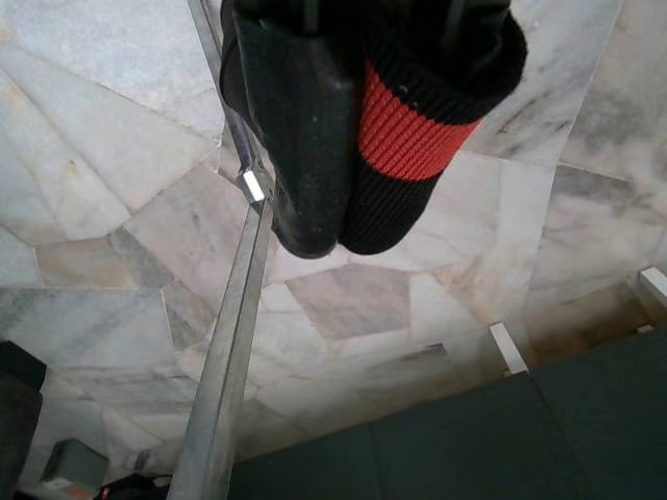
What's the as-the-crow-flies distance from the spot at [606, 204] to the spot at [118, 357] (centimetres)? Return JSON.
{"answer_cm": 119.0}

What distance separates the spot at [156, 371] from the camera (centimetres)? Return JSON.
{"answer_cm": 108.1}

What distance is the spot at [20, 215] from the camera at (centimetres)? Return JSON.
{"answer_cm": 79.0}

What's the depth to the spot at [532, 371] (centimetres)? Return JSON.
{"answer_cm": 86.1}

